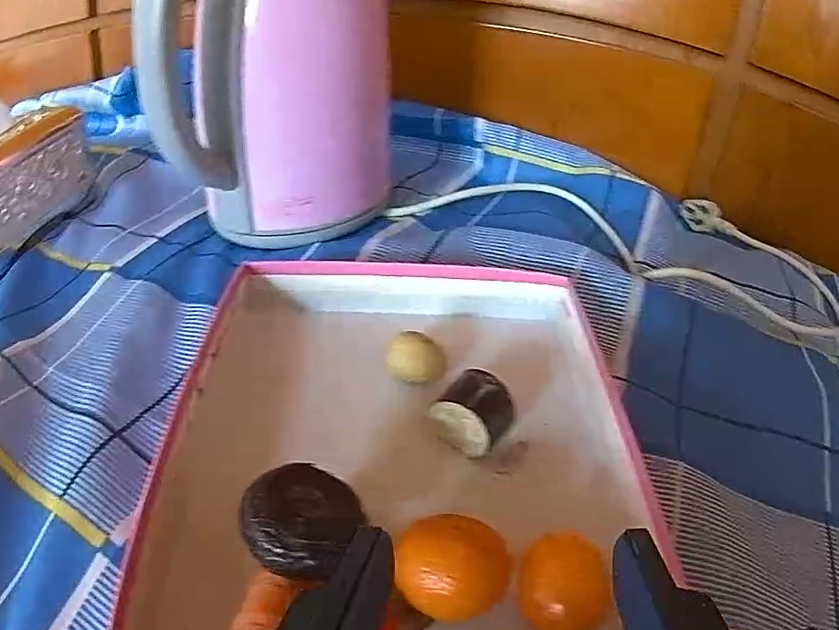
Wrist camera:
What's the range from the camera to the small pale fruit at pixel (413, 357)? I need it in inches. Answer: 10.4 inches.
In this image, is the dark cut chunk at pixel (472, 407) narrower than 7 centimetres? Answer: Yes.
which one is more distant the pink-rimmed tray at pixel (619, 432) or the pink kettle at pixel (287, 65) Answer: The pink kettle.
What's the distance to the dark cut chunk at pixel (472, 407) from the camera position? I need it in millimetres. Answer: 232 millimetres.
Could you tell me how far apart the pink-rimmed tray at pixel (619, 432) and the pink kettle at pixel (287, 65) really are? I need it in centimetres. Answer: 28.0 centimetres.
